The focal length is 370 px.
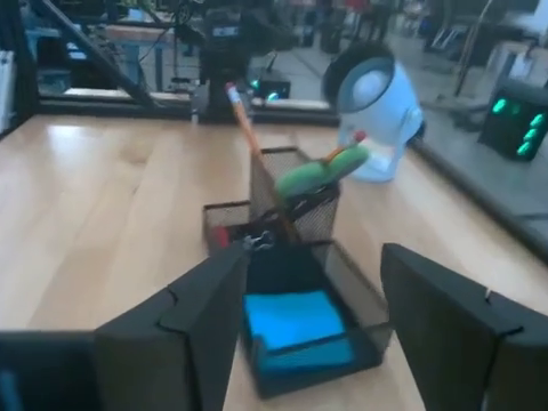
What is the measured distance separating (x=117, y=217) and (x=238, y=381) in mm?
255

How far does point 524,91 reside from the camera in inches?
129.76

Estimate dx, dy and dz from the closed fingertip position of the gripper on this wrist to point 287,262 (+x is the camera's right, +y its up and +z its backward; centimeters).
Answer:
(0.0, -3.3, -23.0)

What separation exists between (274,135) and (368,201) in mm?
270

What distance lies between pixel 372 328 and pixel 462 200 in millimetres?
369

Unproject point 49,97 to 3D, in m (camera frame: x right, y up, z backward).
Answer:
(-0.428, 0.206, -0.709)

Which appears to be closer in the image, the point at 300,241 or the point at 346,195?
the point at 300,241

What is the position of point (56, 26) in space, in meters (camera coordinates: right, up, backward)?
(-0.372, 0.306, -0.635)

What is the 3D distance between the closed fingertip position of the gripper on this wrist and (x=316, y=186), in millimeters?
190

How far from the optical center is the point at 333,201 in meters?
0.334

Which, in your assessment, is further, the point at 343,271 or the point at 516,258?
the point at 516,258

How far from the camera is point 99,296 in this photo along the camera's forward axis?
327 millimetres

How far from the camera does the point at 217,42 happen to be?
21.41 inches

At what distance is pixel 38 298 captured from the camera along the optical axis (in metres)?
0.317

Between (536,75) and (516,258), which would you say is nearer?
(516,258)

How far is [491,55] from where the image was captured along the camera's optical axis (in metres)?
3.542

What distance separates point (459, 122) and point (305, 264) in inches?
163.92

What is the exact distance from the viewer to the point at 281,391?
26.0 centimetres

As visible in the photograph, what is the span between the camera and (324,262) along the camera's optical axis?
353 millimetres

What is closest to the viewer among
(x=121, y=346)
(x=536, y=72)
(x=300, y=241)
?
(x=121, y=346)

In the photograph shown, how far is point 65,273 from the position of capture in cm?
34.8

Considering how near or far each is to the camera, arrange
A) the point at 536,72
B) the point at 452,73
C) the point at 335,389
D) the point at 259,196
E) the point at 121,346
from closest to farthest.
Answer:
the point at 121,346, the point at 335,389, the point at 259,196, the point at 536,72, the point at 452,73

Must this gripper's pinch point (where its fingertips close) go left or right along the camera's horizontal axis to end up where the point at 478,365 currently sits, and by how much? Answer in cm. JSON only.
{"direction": "right", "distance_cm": 2.5}

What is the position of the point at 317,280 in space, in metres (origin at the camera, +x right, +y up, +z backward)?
(0.042, -0.071, -0.353)

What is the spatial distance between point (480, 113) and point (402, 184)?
12.427ft

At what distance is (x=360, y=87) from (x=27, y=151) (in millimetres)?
501

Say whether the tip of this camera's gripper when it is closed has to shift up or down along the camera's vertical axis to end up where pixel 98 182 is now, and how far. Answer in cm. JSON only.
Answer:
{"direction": "up", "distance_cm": 5.0}
